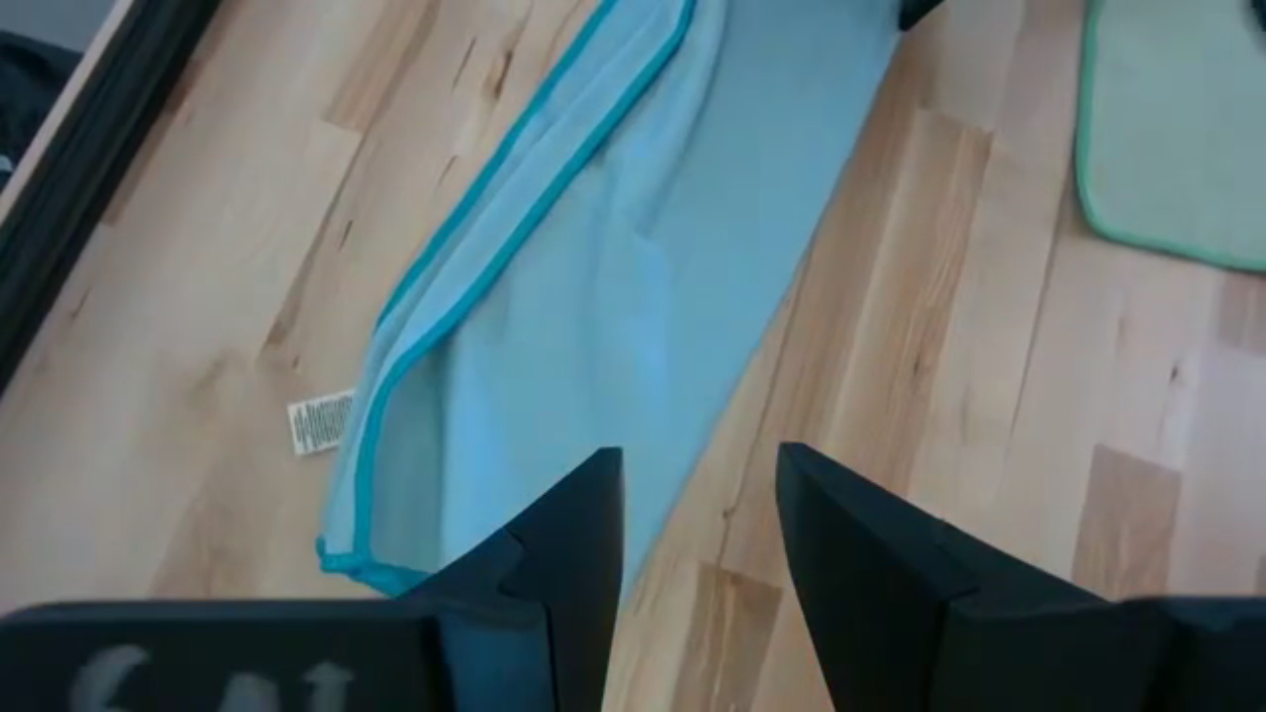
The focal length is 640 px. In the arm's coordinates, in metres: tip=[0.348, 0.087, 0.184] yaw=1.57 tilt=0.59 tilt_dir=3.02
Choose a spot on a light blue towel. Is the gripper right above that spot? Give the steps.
Light blue towel: at (582, 305)
Spot straight below the gripper: (630, 502)
Gap right in the image ≈ -0.023 m
Gap up in the image ≈ 0.092 m
Image right, in the arm's axes = (cos(yaw), sin(yaw)) = (cos(1.57), sin(1.57)) = (0.001, 1.000)
Image up, in the arm's axes = (-sin(yaw), cos(yaw)) = (-1.000, 0.001)
Move = gap right × image right + gap up × image up = -0.023 × (0.001, 1.000) + 0.092 × (-1.000, 0.001) = (-0.092, -0.023) m
Target = tip + move = (0.348, 0.087) + (-0.092, -0.023) = (0.256, 0.064) m
Length of the move = √((-0.092)² + (-0.023)²) = 0.095 m
Lined up (within 0.02 m)? 0.095 ≥ 0.02, so no
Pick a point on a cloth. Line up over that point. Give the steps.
Cloth: at (1172, 149)
Spot straight below the gripper: (630, 502)
Gap right in the image ≈ 0.297 m
Gap up in the image ≈ 0.188 m
Image right, in the arm's axes = (cos(yaw), sin(yaw)) = (cos(1.57), sin(1.57)) = (0.001, 1.000)
Image up, in the arm's axes = (-sin(yaw), cos(yaw)) = (-1.000, 0.001)
Move = gap right × image right + gap up × image up = 0.297 × (0.001, 1.000) + 0.188 × (-1.000, 0.001) = (-0.188, 0.297) m
Target = tip + move = (0.348, 0.087) + (-0.188, 0.297) = (0.160, 0.384) m
Length of the move = √((-0.188)² + 0.297²) = 0.352 m
Lined up before moving (within 0.02 m)? 0.352 ≥ 0.02, so no
